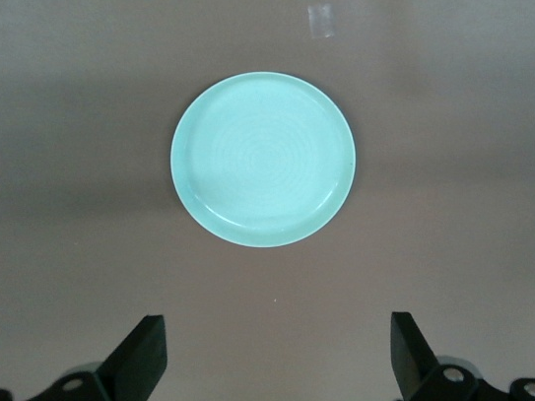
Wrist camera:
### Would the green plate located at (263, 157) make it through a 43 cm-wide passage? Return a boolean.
True

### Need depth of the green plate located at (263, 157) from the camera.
Approximately 0.398 m.

